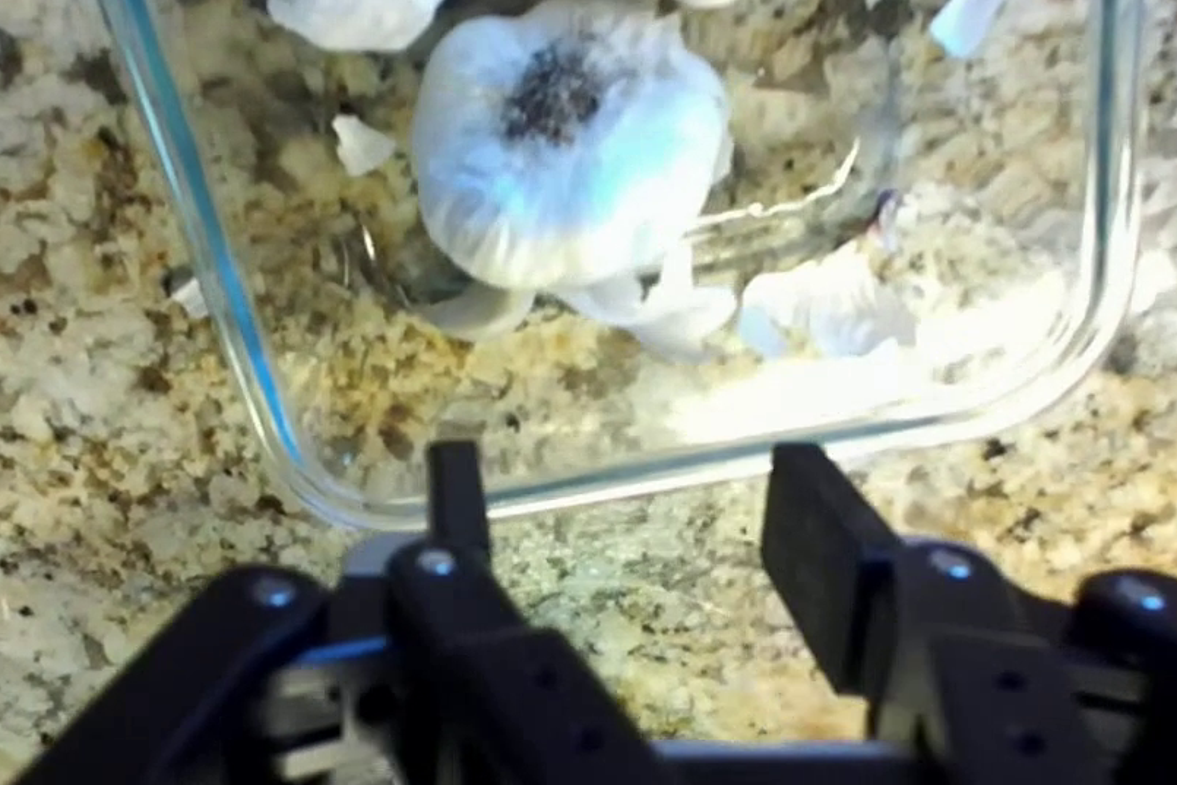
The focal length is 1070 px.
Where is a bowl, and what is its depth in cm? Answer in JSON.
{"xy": [907, 236], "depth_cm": 25.0}
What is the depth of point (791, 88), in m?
0.237
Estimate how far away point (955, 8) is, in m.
0.226
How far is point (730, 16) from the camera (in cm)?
23.0
